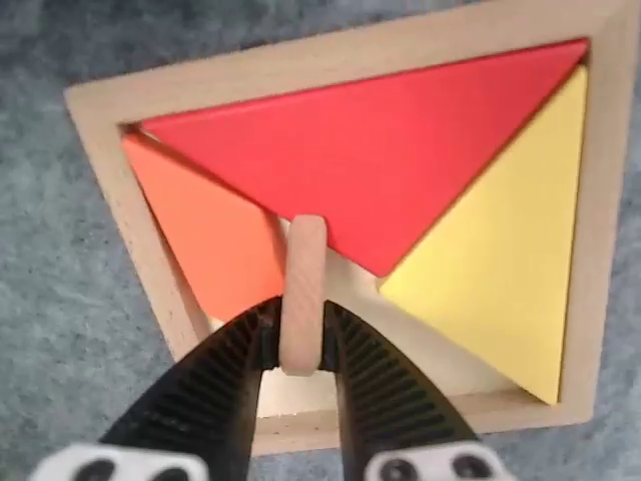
For this image, determine the depth of the orange triangle at (205, 242). I need it in inches.
4.6 inches

How far into the scene is point (423, 351), counting from the camera, in inches?
5.6 inches

Distance of the square wooden tray at (341, 52) from the lens, in inches?
3.8 inches

i need the depth for the red triangle at (371, 161)
I need it in inches.
4.3 inches

Compute the depth of the yellow triangle at (511, 272) in camera coordinates. I need it in inches.
4.8 inches

